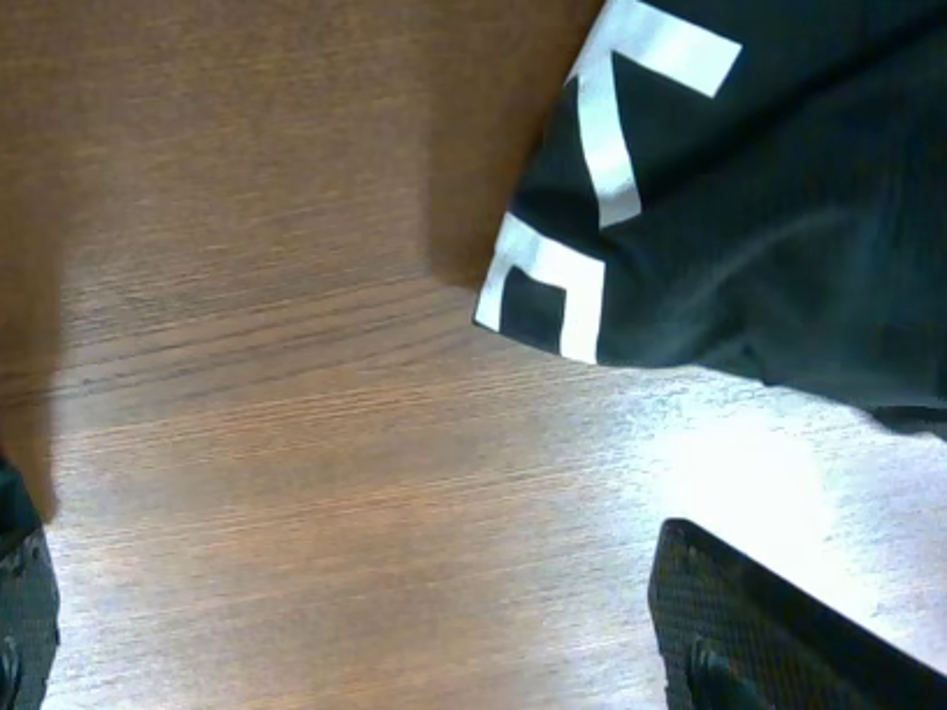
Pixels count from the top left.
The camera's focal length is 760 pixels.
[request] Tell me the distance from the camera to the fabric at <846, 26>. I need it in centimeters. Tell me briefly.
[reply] 23 centimeters.
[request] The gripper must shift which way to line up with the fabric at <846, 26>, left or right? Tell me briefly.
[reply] The fabric at <846, 26>? right.
